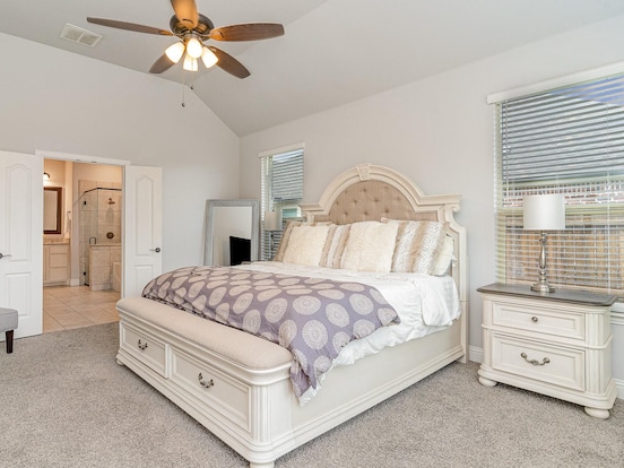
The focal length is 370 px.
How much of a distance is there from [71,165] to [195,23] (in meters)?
6.45

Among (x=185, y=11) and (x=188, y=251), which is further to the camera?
(x=188, y=251)

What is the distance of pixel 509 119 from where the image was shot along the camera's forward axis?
3226 mm

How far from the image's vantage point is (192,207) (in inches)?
215

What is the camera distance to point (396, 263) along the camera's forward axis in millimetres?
3253

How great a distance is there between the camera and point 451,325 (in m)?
3.21

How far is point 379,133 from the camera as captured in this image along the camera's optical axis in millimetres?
4118

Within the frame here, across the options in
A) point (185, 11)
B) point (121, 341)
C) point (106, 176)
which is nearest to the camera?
point (185, 11)

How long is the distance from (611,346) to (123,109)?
553 centimetres

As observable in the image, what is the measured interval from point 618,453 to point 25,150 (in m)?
5.54

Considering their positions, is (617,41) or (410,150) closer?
(617,41)

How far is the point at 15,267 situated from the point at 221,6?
135 inches

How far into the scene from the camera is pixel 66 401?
2396 millimetres

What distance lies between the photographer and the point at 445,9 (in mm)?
3029

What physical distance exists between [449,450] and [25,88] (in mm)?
5154

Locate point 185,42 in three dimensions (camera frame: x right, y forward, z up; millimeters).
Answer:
(-905, 2632, 1372)

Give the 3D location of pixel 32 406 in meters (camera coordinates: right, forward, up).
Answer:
(-1.81, 2.33, -1.12)

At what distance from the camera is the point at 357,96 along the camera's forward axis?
168 inches

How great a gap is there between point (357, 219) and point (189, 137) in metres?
2.92

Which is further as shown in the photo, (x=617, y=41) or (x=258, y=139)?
(x=258, y=139)

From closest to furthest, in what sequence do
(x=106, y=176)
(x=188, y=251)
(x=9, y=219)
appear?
(x=9, y=219)
(x=188, y=251)
(x=106, y=176)

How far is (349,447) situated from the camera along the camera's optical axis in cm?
198

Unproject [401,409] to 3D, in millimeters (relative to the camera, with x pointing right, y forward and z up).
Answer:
(569, 2414, -1121)
